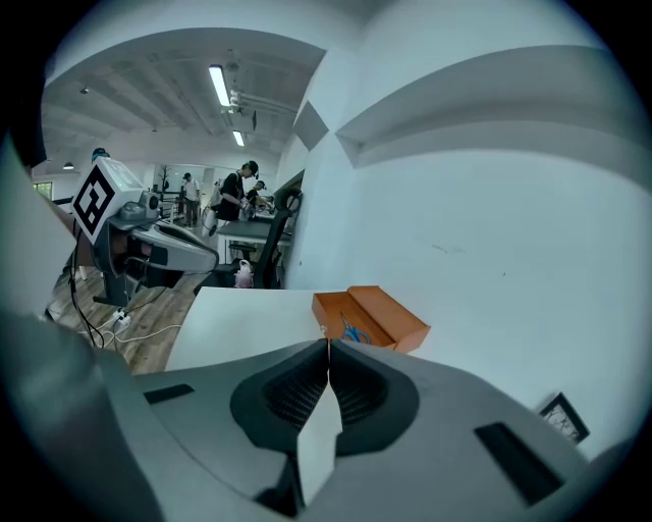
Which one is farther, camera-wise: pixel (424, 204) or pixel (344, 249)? pixel (344, 249)
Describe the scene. A gripper holds a thin, pale piece in front of a white table, where an open orange-brown box contains a blue-handled tool. To the left is a machine with a black-and-white marker cube, and several people stand in the room behind it. The room has white walls, a wood-look floor and bright ceiling lights.
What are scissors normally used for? Cutting paper or other materials
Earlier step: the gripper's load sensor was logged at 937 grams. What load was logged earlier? The logged load was 937 grams.
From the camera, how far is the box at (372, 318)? 16.2 inches
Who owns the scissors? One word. Unknown
